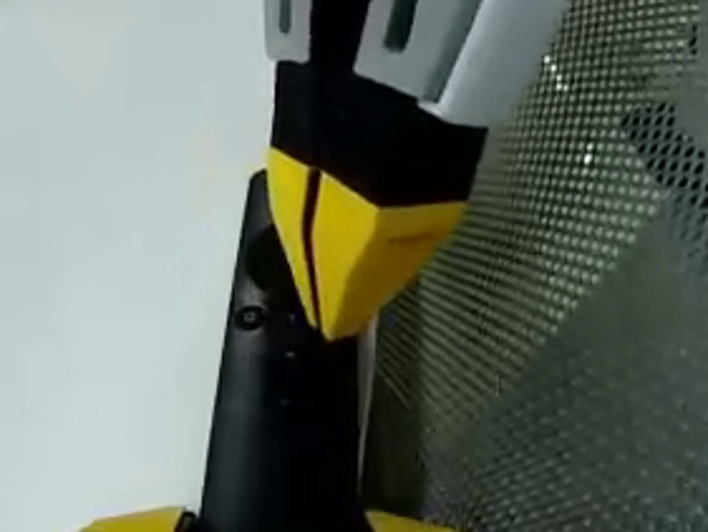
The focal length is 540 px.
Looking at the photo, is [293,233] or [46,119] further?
[46,119]

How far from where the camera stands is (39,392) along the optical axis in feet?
0.465

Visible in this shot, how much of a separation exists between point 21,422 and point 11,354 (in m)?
0.027

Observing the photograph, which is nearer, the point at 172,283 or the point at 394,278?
the point at 394,278

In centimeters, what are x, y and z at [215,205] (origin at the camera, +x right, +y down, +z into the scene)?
(-5.3, -2.3, 19.8)

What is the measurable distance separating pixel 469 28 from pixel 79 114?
235mm

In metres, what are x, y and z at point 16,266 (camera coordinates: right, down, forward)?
(-0.128, 0.001, 0.174)

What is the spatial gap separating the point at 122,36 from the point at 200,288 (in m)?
0.229

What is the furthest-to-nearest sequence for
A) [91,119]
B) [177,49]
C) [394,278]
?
[177,49]
[91,119]
[394,278]

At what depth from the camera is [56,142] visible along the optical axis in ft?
0.740

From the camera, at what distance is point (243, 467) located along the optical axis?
0.107 meters

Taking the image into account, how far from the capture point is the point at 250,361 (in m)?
0.123

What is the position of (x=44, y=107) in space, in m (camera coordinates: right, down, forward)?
(-0.168, -0.087, 0.247)

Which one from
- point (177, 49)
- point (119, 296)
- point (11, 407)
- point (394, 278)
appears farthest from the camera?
point (177, 49)

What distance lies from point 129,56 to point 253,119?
0.115 meters

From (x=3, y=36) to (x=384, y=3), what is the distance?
386 mm

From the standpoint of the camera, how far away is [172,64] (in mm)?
274

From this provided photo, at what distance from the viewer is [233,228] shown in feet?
0.627

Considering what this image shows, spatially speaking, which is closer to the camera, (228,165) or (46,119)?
(228,165)

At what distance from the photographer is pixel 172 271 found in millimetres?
177

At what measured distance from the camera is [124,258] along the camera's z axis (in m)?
0.180

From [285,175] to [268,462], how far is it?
0.064 m

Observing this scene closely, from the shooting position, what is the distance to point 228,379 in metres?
0.121
